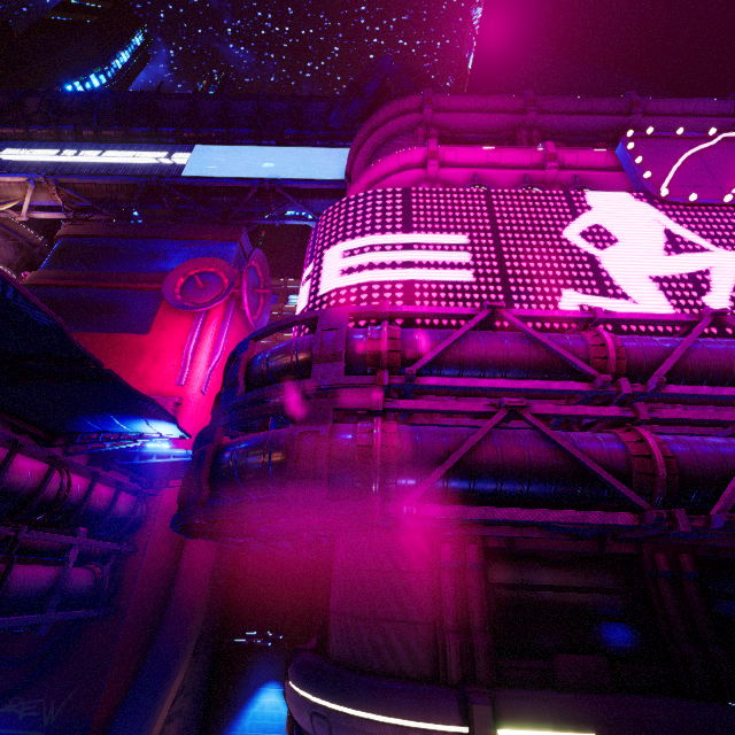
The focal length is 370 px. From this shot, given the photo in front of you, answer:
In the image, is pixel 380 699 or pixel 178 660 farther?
pixel 178 660

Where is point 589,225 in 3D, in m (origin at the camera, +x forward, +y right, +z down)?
(12.31, 7.45, -4.75)

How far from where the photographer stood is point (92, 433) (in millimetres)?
11008

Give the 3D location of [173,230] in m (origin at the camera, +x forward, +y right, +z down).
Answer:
(26.11, -13.75, -9.75)

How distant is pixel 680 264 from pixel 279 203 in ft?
80.4

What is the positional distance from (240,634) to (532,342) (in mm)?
19390

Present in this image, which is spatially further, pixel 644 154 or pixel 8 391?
pixel 644 154

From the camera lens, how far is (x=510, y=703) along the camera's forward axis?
6.92 meters

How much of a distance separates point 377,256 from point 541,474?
800 centimetres

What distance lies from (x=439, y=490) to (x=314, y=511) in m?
2.31

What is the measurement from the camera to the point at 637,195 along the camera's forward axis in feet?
43.0

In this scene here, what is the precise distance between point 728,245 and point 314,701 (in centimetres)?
1741

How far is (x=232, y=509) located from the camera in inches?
267

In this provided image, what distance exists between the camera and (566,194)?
13141mm

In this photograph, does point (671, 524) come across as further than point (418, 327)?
No

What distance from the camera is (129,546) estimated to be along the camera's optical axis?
1513 centimetres

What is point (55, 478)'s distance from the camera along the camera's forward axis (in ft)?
38.8

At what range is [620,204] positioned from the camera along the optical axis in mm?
12852

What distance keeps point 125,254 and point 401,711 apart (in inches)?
1137

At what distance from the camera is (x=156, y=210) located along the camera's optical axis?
78.0 m

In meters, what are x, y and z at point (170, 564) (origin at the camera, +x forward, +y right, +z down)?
(17.67, -9.47, 9.47)

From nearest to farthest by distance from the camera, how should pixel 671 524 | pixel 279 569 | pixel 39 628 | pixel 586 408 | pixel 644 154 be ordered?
pixel 671 524, pixel 586 408, pixel 39 628, pixel 644 154, pixel 279 569

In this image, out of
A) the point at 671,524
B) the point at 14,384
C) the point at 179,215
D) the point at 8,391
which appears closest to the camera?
the point at 671,524
